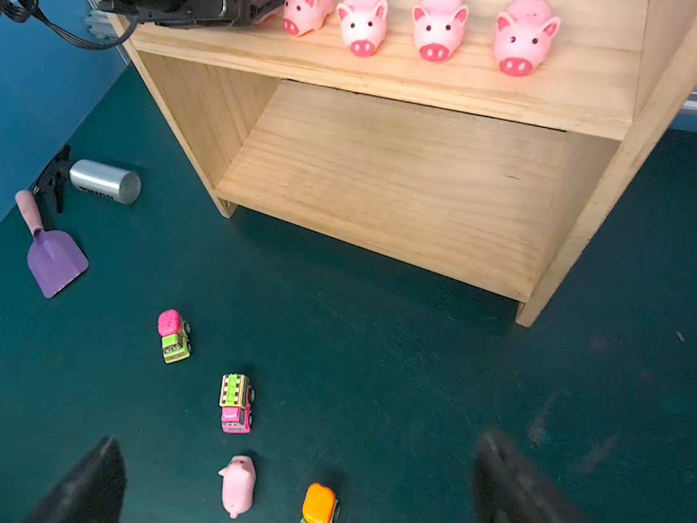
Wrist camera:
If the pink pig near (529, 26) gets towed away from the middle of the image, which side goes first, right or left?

right

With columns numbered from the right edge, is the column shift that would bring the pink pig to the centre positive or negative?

positive

